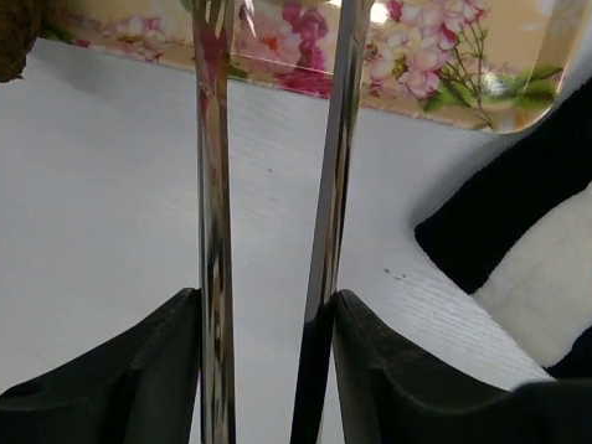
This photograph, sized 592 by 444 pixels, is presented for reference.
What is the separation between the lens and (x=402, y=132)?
23.9 cm

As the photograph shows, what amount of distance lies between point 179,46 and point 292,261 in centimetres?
12.2

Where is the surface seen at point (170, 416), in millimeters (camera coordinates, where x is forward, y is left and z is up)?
(105, 28, -43)

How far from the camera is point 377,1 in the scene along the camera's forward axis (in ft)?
0.74

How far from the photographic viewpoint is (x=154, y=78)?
0.811ft

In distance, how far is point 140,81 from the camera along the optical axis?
249 millimetres

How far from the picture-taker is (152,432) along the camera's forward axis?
9.1cm

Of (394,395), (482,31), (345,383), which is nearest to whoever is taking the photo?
(394,395)

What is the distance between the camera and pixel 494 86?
8.94 inches

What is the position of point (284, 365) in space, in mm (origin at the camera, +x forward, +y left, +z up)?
(281, 7, -84)

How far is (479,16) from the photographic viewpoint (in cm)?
22.1

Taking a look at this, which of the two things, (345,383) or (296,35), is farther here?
(296,35)

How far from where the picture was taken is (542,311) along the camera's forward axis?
9.75 inches

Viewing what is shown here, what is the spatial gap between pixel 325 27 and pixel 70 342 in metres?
0.24

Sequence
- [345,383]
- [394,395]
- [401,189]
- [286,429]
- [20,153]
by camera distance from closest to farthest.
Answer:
[394,395]
[345,383]
[401,189]
[20,153]
[286,429]

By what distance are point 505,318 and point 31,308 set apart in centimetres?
27.6

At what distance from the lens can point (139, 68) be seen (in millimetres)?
247

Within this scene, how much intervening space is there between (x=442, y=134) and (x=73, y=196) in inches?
7.88

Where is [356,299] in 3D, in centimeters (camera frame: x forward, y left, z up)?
(13.1, -1.6, -2.1)

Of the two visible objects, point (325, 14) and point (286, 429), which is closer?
point (325, 14)

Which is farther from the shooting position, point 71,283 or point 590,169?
point 71,283

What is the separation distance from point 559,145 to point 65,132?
0.25 meters

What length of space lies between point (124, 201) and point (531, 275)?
218mm
